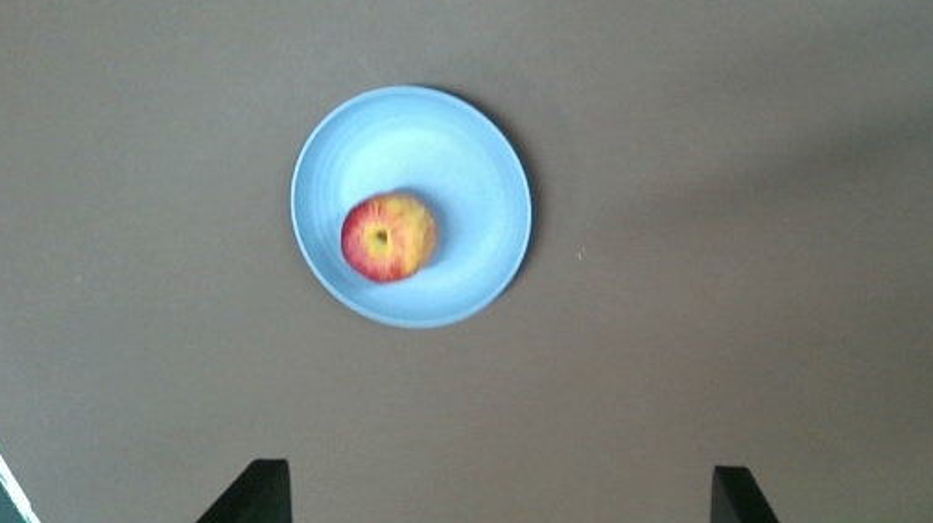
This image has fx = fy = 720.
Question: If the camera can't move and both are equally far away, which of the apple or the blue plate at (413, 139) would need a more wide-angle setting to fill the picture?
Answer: the blue plate

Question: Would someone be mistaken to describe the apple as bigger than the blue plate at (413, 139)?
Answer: yes

